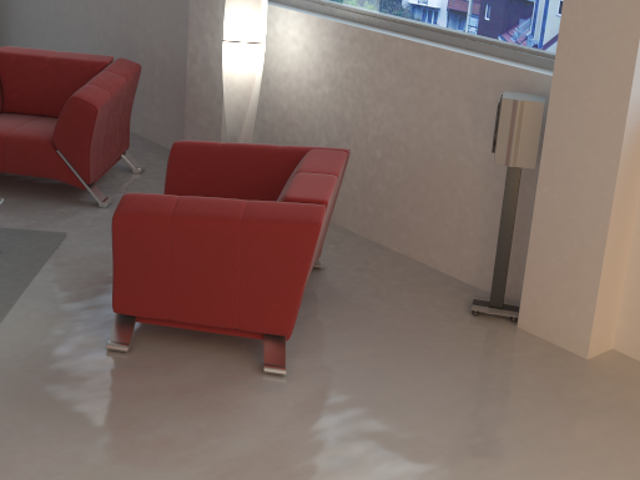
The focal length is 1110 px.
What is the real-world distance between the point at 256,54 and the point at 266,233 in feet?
6.42

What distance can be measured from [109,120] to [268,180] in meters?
1.63

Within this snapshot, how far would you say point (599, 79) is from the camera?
4.89m

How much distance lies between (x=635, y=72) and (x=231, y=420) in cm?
223

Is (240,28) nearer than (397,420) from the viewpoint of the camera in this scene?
No

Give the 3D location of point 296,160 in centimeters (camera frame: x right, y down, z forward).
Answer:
(-12, -40, 555)

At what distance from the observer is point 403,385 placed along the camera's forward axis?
4.86 metres

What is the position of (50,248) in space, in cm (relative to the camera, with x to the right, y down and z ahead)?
(-146, 5, 593)

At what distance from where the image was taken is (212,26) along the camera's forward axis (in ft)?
22.5

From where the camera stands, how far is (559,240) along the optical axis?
5.22 meters

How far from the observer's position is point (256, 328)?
16.0ft

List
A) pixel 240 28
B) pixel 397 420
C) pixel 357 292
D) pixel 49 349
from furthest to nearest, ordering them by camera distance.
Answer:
1. pixel 240 28
2. pixel 357 292
3. pixel 49 349
4. pixel 397 420

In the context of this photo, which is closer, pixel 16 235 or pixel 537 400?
pixel 537 400

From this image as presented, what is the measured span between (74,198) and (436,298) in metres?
2.37

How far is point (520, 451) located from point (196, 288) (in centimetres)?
151

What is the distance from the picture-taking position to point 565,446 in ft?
14.8

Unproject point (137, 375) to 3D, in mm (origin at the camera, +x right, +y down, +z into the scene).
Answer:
(-780, 581, 4733)

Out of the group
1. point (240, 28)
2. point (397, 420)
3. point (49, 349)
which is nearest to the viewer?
point (397, 420)

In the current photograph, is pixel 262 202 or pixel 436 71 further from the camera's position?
pixel 436 71

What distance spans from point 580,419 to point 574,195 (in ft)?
3.35

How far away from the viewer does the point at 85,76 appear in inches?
276

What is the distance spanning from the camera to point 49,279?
557 cm

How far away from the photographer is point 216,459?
13.8 ft
